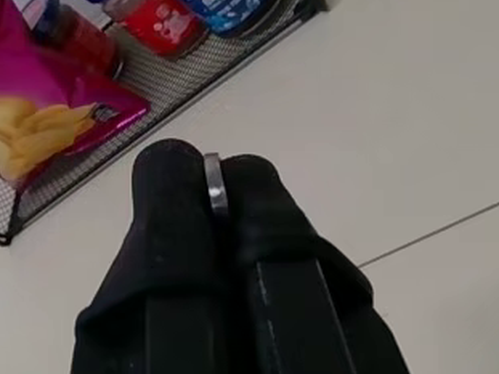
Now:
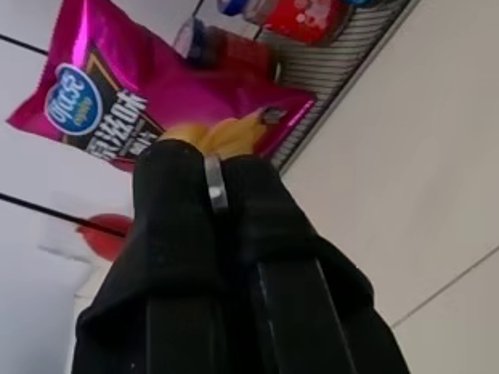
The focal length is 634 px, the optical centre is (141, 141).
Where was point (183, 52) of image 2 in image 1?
[31, 22]
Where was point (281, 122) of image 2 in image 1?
[109, 122]
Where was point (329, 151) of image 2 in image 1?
hidden
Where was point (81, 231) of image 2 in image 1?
out of view
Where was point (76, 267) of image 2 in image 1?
out of view
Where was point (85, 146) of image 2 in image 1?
out of view
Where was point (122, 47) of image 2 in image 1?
out of view
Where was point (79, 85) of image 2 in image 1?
out of view
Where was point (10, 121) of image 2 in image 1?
out of view
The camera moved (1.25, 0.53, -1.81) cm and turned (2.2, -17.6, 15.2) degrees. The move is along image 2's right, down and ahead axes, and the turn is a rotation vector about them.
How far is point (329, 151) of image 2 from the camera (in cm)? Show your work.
Match in image 1: hidden, so can't triangulate
Estimated depth ≈ 40.7 cm
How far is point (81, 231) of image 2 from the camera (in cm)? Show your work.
Match in image 1: out of view, so can't triangulate
Estimated depth ≈ 66.3 cm
